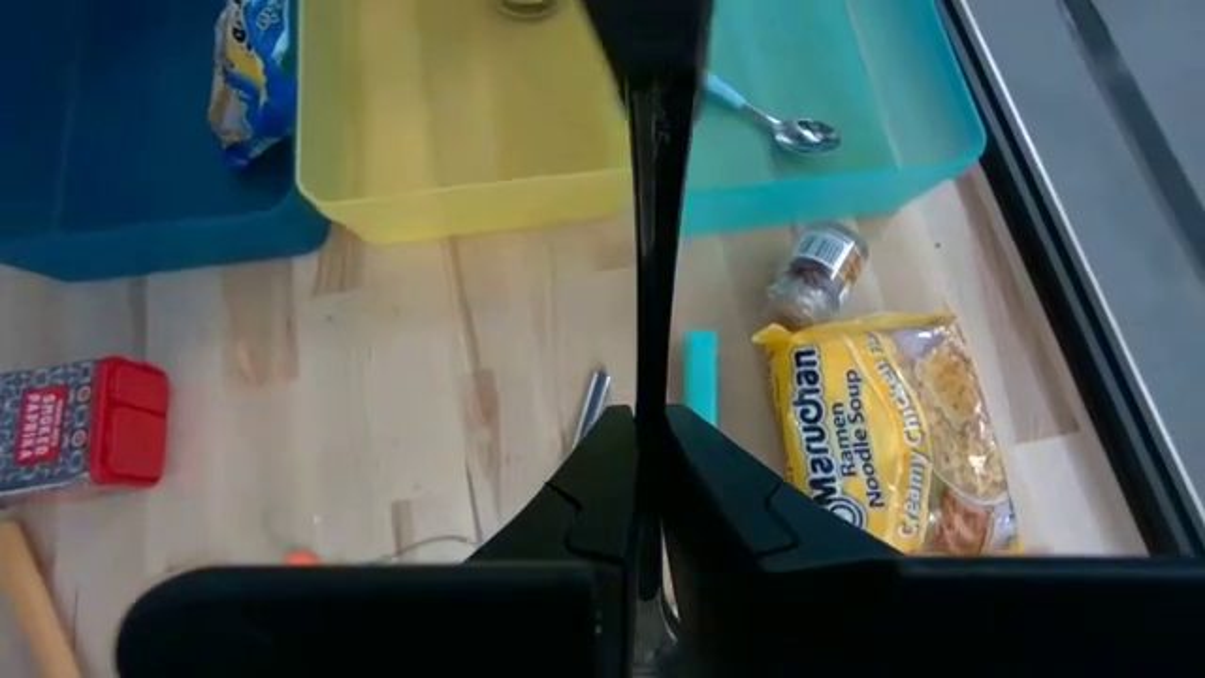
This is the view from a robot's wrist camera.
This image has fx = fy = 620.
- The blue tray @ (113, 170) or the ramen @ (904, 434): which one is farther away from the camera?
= blue tray
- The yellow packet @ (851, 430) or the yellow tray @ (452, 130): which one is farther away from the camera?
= yellow tray
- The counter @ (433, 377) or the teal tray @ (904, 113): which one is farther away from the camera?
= teal tray
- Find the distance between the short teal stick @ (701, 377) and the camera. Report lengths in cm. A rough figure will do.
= 35
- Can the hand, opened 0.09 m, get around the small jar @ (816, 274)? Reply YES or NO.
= YES
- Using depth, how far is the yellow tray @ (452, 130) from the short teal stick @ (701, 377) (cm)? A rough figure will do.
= 23
